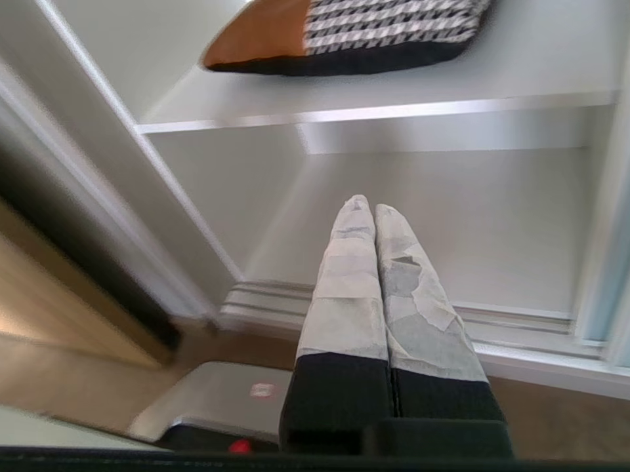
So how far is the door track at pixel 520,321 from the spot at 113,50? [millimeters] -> Roughly 866mm.
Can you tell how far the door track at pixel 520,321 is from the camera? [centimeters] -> About 78.3cm.
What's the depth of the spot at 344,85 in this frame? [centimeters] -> Close to 61.5cm.
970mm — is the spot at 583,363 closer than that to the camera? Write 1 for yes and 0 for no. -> 1
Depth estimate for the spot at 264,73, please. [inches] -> Somewhere near 26.2in.
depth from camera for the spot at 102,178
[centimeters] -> Depth: 73.4cm.
